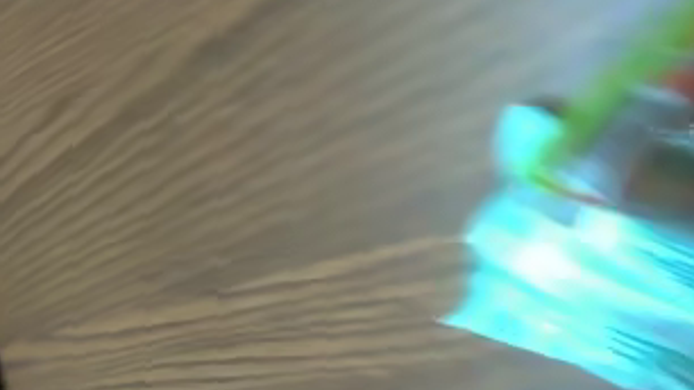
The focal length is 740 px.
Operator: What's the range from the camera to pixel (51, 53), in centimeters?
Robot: It's roughly 37.7 cm from the lens.
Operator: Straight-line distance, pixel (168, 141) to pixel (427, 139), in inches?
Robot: About 5.2 in.
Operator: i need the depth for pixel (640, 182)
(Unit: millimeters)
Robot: It's roughly 265 mm from the lens.
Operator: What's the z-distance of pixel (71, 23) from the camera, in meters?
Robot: 0.366 m.
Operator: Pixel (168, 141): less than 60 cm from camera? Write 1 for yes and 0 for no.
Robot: 1
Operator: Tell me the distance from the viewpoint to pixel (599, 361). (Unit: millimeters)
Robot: Depth: 284 mm.
